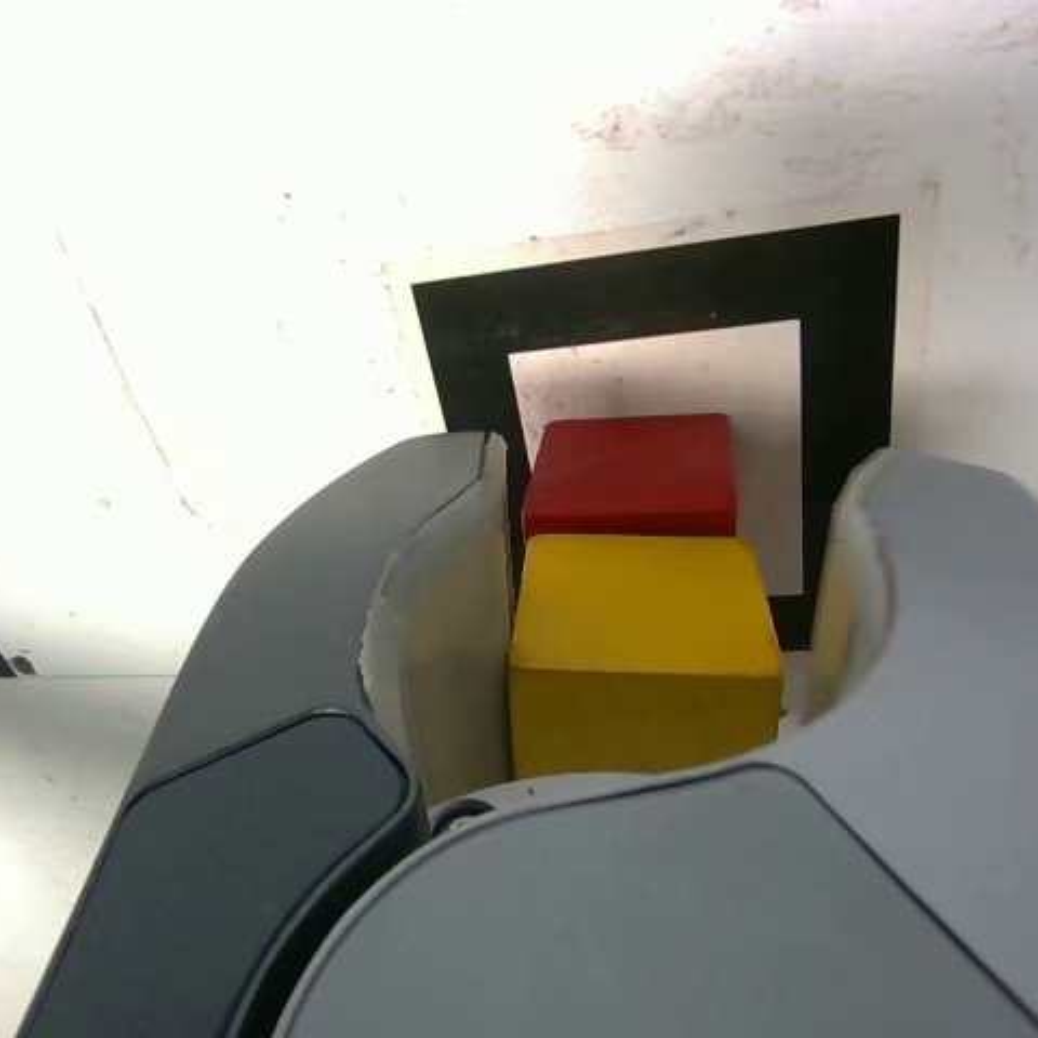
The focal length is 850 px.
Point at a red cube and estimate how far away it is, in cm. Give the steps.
Position in the image: (630, 474)
Edges: (533, 474), (734, 474)
Apparent size = 734 - 533 = 201 px
Actual size ~ 3.9 cm
Distance from the camera = focal length * actual size / apparent size = 850 * 3.9 / 201 = 16.5 cm
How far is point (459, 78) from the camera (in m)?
0.158
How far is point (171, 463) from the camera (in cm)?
21.9
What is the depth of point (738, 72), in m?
0.149
